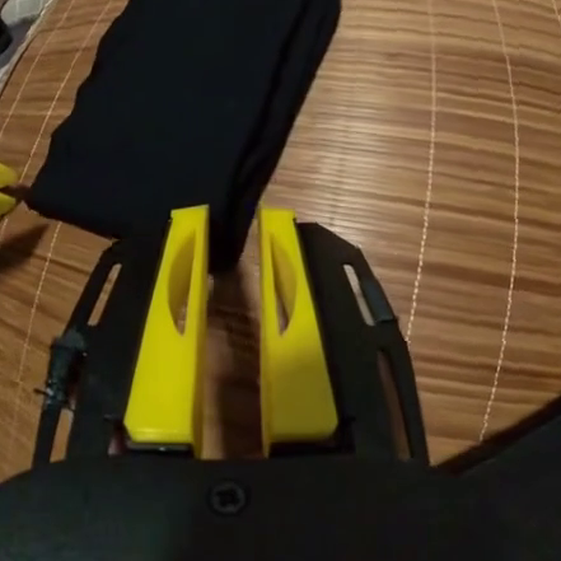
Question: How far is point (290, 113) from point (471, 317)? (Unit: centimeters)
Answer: 17.3 cm

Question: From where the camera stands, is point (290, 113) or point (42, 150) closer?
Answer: point (290, 113)

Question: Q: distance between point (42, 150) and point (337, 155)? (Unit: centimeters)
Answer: 26.1 cm

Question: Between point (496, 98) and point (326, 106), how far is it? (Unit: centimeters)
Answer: 12.3 cm

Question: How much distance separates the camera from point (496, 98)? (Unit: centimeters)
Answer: 20.3 cm

